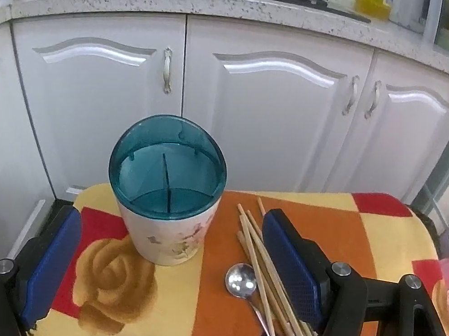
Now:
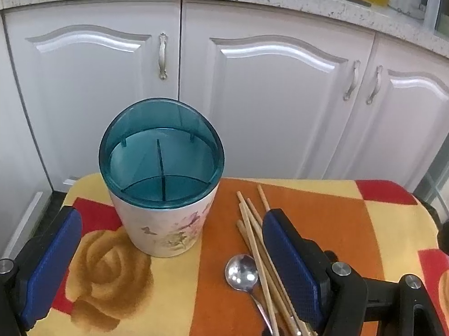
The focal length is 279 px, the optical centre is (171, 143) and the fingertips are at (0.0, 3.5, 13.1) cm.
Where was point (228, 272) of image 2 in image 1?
[228, 280]
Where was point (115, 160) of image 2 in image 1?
[123, 173]
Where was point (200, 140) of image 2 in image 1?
[204, 155]
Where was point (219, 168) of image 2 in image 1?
[221, 182]
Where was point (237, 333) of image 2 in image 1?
out of view
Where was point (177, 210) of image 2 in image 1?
[182, 221]
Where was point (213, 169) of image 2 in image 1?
[216, 183]
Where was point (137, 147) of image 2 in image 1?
[144, 161]
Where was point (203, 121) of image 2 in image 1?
[207, 137]
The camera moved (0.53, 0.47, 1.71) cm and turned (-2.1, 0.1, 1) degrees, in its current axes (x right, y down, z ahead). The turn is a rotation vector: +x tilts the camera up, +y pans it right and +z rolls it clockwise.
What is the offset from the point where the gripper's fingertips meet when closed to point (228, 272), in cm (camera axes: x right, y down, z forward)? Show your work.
In image 1: (228, 280)
Lens distortion: too large to triangulate
Depth ≈ 27.6 cm
Right of the camera ≈ 6.2 cm
Down from the camera ≈ 14.1 cm
Offset = (right, down, depth) - fingertips = (6.2, 14.1, 27.6) - (0.0, 3.5, 13.1) = (6.2, 10.6, 14.5) cm
Would closing now pinch that exact spot? no
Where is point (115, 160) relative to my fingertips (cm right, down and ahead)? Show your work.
In image 1: (123, 173)
Lens distortion: small
Without the rotation = (123, 173) rotated by (2.1, -0.1, -1) degrees = (123, 164)
Parallax in x = 123 - 115 = 8 px, too small to triangulate
Depth ≈ 28.2 cm
Right of the camera ≈ -5.8 cm
Down from the camera ≈ 1.8 cm
Offset = (right, down, depth) - fingertips = (-5.8, 1.8, 28.2) - (0.0, 3.5, 13.1) = (-5.8, -1.7, 15.1) cm
Would closing now pinch that exact spot? no
